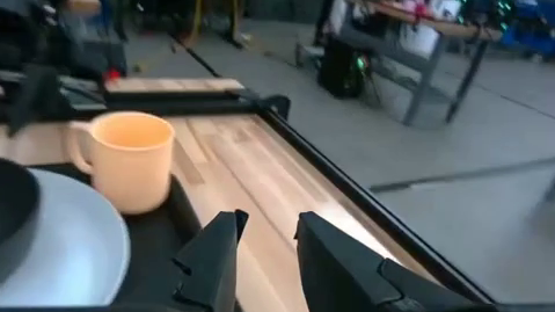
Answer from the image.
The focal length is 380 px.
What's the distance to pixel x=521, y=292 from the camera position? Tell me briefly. Around 178cm.
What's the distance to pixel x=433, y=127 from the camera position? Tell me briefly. Around 349cm.
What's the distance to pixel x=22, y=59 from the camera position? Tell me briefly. Around 36cm.
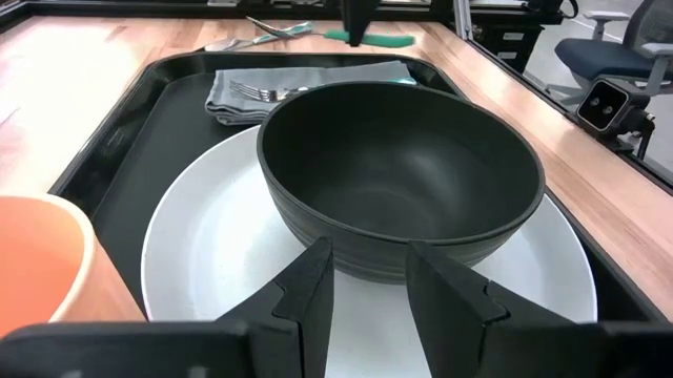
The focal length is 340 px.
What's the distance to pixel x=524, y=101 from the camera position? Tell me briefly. Around 44cm.
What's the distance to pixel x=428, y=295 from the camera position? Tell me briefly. Around 8cm.
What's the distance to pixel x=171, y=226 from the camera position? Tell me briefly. Around 21cm.
